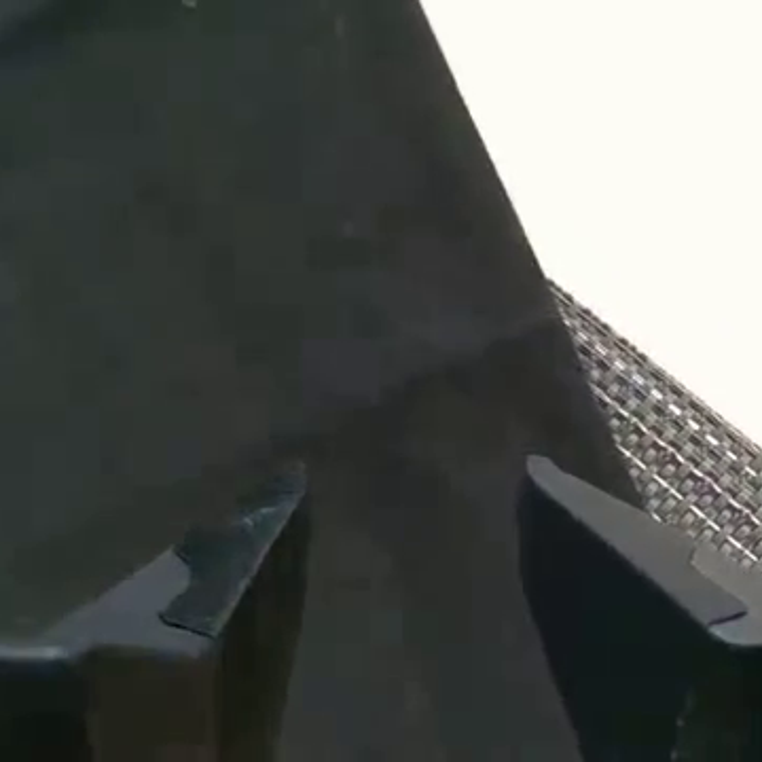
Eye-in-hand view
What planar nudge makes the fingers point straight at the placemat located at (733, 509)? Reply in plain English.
Just 7.2 cm right and 2.6 cm down.
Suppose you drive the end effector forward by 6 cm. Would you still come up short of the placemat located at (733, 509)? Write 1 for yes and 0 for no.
0
